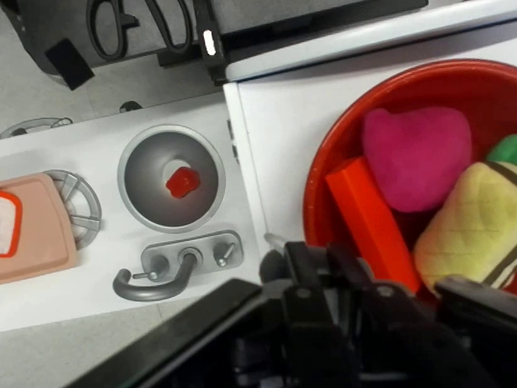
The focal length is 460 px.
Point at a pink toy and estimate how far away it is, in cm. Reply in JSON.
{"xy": [415, 142], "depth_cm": 25.5}
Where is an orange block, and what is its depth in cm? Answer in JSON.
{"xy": [365, 209], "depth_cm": 26.1}
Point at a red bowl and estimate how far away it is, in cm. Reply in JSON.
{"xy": [507, 101], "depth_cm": 25.4}
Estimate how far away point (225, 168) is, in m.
0.67
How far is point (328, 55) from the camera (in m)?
0.25
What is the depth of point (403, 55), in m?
0.28
